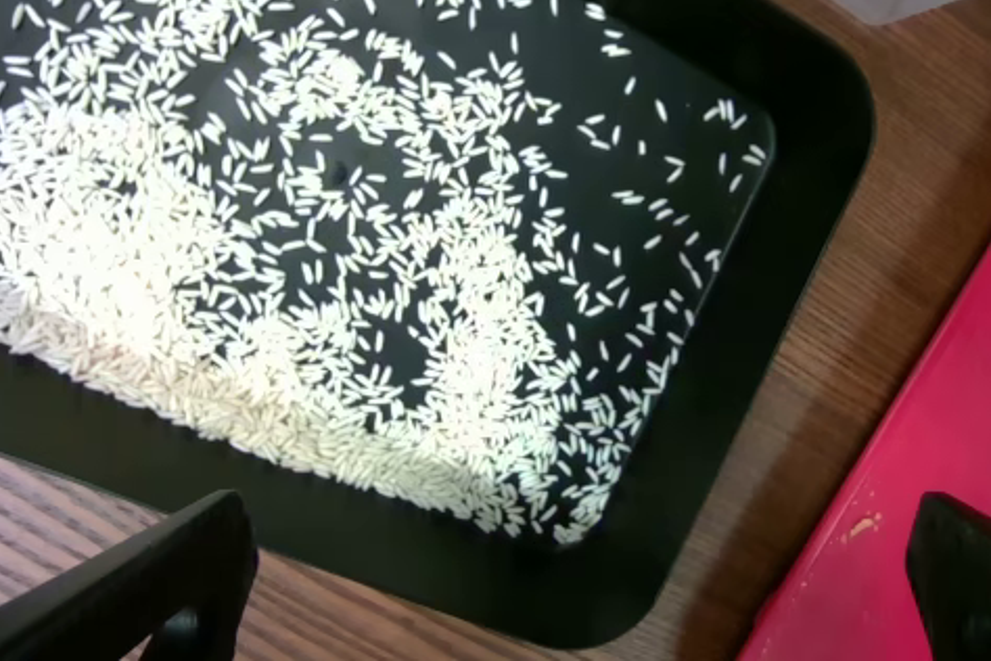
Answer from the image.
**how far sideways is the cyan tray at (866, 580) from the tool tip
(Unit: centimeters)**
not visible

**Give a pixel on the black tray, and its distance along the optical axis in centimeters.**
(795, 180), 21.7 cm

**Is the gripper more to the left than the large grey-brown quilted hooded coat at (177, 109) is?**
can't see any large grey-brown quilted hooded coat

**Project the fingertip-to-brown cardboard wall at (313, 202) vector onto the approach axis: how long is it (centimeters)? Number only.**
not in the image

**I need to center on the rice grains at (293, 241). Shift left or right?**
left

